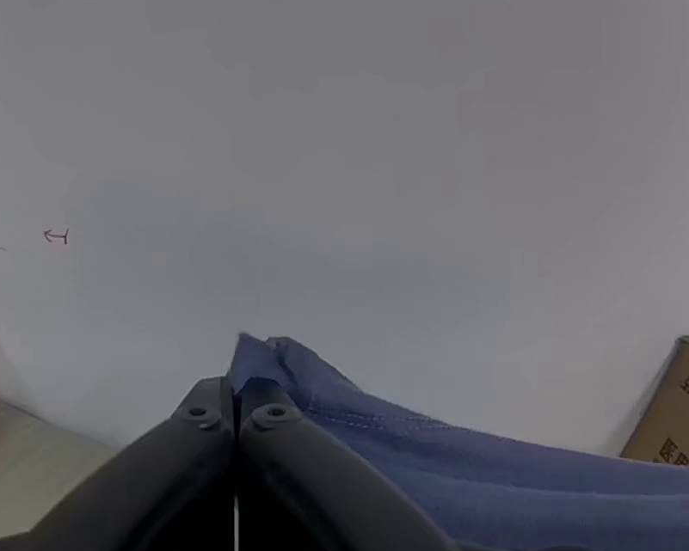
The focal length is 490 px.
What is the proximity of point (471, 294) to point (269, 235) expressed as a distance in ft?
1.149

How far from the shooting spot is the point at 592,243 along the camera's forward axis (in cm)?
80.7

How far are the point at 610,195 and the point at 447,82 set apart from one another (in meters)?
0.356

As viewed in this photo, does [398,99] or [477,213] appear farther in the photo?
[477,213]

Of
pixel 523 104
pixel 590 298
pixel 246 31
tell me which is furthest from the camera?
pixel 590 298

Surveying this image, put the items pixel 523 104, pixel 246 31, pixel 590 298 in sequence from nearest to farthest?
1. pixel 246 31
2. pixel 523 104
3. pixel 590 298

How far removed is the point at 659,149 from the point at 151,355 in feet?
3.181

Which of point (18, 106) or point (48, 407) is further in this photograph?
point (48, 407)

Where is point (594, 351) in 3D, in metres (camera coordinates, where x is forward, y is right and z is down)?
(0.886, 0.486, 0.162)

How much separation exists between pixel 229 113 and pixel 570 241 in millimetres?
608

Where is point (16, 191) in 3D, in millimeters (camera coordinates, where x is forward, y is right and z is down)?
(702, -562, -127)

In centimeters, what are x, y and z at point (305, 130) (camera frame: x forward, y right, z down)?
(70.6, -5.5, -21.6)

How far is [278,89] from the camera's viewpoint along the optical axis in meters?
0.683

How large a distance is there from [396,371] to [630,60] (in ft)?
2.178

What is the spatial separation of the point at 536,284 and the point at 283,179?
0.469 m

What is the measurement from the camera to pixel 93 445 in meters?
0.831

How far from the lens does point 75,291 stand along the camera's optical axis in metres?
0.769

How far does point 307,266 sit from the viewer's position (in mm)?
779

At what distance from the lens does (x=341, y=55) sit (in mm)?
672

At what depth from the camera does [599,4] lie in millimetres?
664

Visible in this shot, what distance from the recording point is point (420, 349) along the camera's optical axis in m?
0.845

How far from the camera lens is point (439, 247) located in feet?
2.578
